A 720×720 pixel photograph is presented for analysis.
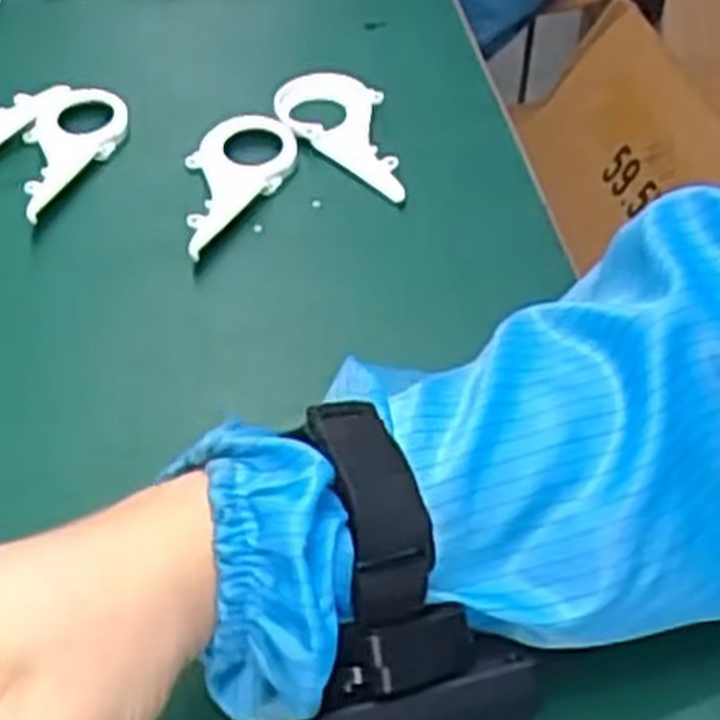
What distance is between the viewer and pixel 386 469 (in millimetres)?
300

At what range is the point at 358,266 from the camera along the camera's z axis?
488mm

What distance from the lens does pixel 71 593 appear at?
25.1 centimetres

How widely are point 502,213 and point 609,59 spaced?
0.404 meters

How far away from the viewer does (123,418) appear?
419 millimetres

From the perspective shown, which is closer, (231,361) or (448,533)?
(448,533)

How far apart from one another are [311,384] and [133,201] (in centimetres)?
13.1

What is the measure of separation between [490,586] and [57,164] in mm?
304

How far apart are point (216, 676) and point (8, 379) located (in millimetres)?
184

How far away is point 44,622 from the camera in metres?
0.243

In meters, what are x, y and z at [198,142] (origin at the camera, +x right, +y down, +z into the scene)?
(-0.076, -0.102, 0.522)

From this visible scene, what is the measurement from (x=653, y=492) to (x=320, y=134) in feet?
0.882

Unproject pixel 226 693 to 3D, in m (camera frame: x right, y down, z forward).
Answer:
(-0.035, 0.088, 0.297)

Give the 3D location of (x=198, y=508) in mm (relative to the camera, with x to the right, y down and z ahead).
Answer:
(-41, 37, 280)

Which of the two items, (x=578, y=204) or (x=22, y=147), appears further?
(x=578, y=204)

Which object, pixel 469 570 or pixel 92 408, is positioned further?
pixel 92 408

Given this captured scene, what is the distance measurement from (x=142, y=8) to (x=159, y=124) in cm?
10.3

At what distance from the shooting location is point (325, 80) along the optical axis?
537 millimetres

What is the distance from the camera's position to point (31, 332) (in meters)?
0.451

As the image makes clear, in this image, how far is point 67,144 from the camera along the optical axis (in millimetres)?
520

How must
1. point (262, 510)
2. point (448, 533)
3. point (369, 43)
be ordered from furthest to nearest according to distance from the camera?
point (369, 43) > point (448, 533) > point (262, 510)

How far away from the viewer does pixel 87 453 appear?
0.408 meters

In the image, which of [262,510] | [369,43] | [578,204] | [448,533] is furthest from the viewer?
[578,204]
